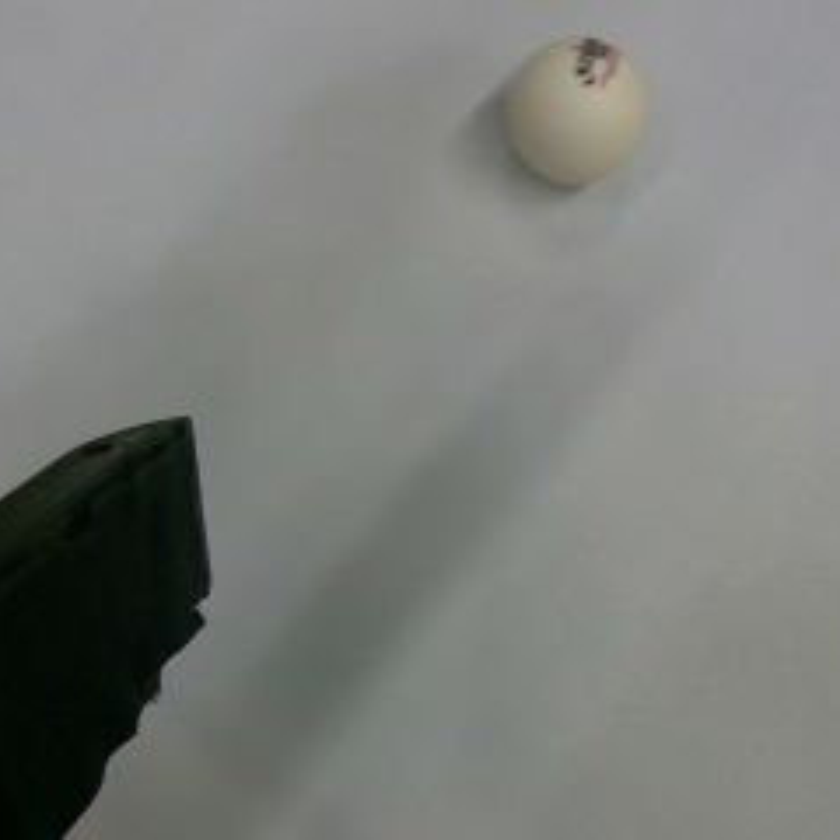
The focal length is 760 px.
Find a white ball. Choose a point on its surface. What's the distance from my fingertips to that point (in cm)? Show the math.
Where the fingertips would meet: at (572, 470), depth ≈ 11.4 cm
White ball: at (572, 113), depth ≈ 20.3 cm
Forward = object depth − fingertip depth = 20.3 − 11.4 = 8.9 cm
Right of the fingertips ≈ 0.8 cm
Down from the fingertips ≈ -9.0 cm
Straight-line distance = √(forward² + right² + down²) = √(8.9² + 0.8² + (-9.0)²) = 12.7 cm
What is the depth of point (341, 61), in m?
0.237
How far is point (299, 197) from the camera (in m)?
0.229
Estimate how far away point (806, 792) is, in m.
0.218
